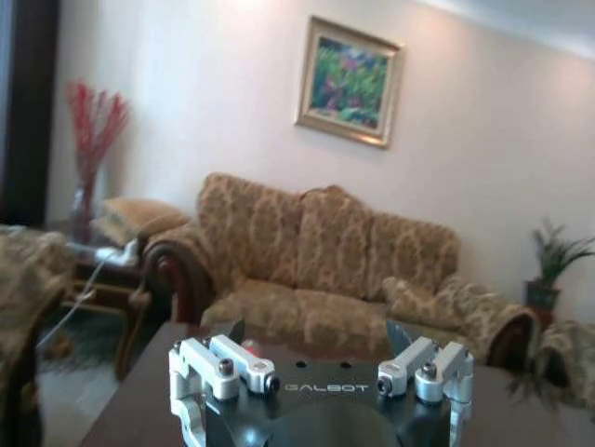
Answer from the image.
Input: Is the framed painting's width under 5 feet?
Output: yes
